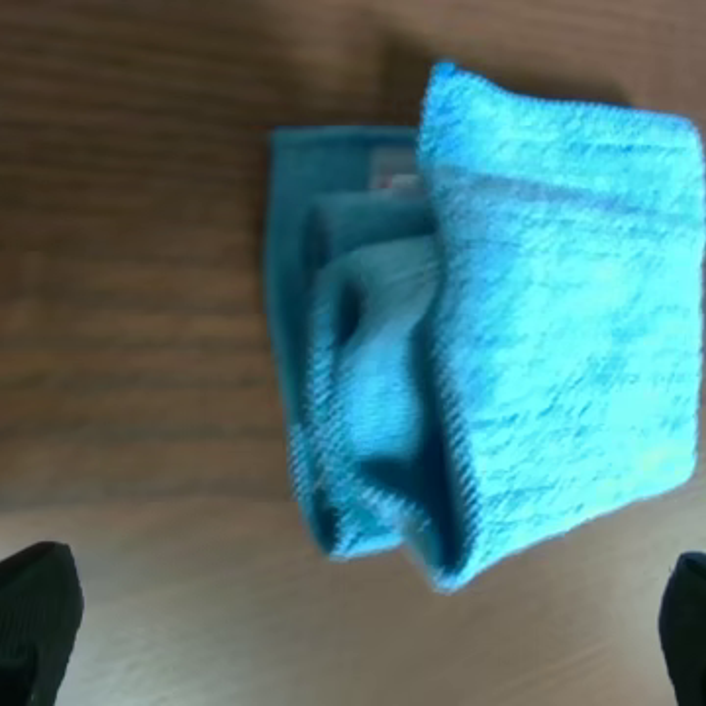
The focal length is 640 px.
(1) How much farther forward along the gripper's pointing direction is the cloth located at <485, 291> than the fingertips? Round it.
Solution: 8 cm more.
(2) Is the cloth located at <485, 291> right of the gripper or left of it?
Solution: Hmm, right.
